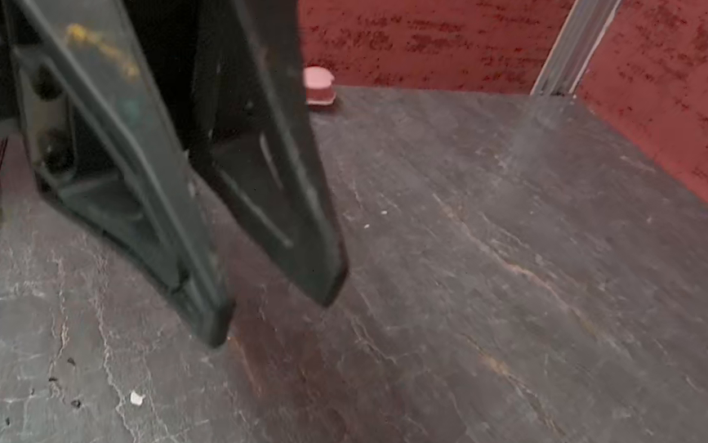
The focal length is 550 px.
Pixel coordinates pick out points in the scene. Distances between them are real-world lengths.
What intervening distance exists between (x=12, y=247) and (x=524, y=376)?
14.53 inches

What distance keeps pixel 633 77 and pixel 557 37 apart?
0.366 ft

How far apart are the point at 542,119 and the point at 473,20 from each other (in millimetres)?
153

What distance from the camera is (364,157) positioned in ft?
1.911

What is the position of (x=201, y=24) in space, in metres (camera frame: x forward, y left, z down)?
(0.139, 0.040, -0.048)

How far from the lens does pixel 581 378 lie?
432mm

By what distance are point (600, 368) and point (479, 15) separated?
490mm

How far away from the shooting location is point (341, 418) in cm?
34.2

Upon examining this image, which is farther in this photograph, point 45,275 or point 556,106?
point 556,106

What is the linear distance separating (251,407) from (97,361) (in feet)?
0.323

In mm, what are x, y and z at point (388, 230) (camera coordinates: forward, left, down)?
(499, -24, 7)

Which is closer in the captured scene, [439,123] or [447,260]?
[447,260]

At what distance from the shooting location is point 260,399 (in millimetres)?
332

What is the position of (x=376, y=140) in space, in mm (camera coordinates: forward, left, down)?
(613, -17, -80)

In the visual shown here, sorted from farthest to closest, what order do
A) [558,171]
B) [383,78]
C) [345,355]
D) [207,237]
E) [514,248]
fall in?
[383,78], [558,171], [514,248], [345,355], [207,237]

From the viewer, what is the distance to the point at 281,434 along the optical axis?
0.320 meters

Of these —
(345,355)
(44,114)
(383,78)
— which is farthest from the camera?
(383,78)

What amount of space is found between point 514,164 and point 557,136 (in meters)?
0.109

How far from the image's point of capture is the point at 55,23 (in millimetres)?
98

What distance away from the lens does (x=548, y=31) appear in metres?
0.846

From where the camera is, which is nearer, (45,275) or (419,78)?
(45,275)

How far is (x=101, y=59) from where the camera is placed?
3.94 inches

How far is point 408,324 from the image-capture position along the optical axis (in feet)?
1.381
